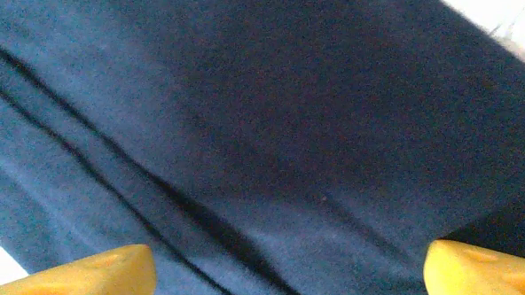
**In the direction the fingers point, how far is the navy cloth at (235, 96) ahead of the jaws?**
0.9 in in the pointing direction.

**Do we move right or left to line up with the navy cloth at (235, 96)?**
Left.

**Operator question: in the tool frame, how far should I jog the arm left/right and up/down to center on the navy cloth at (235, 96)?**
Shift 0.6 in left and 1.5 in up.

